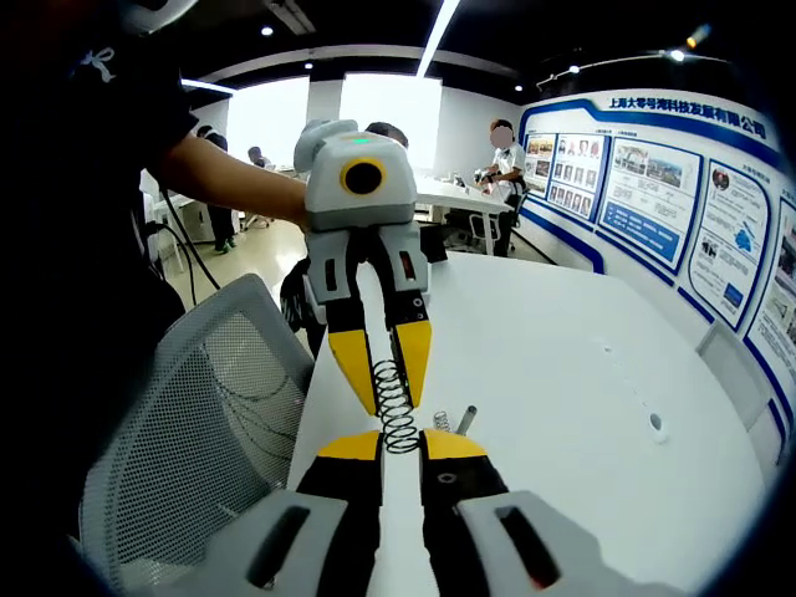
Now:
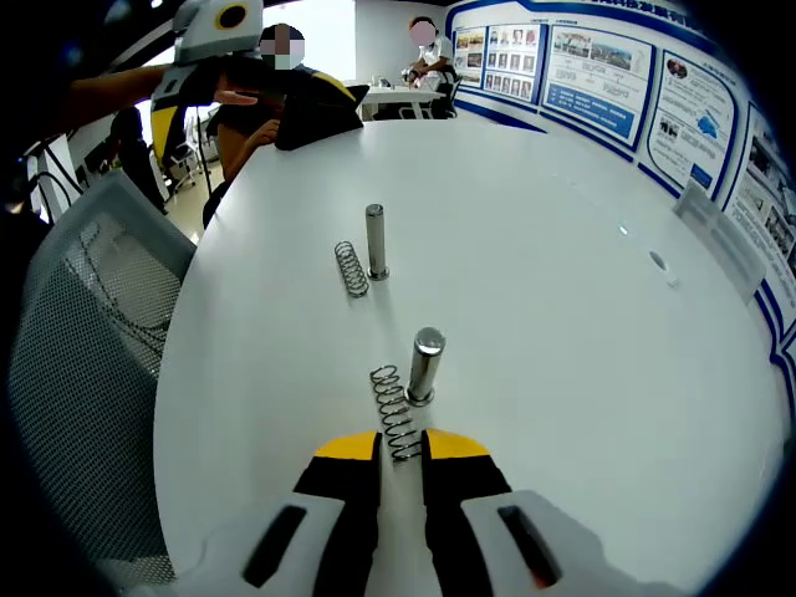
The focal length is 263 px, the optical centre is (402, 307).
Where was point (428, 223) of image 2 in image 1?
[493, 397]
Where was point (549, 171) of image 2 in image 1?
[590, 334]
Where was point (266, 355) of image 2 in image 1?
[386, 474]
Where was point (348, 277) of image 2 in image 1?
hidden
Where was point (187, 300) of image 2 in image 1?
[314, 413]
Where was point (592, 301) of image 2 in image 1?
[584, 463]
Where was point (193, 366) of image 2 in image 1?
hidden
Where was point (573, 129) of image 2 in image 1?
[624, 251]
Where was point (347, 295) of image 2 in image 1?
hidden
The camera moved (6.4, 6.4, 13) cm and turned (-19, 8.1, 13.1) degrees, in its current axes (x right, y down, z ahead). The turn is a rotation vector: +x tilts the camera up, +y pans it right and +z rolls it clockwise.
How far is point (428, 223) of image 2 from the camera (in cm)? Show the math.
Same point in image 1: (493, 397)
Lens distortion: too large to triangulate
Estimated depth ≈ 24.6 cm
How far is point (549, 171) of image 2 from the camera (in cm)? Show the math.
Same point in image 1: (590, 334)
Lens distortion: too large to triangulate
Estimated depth ≈ 40.0 cm
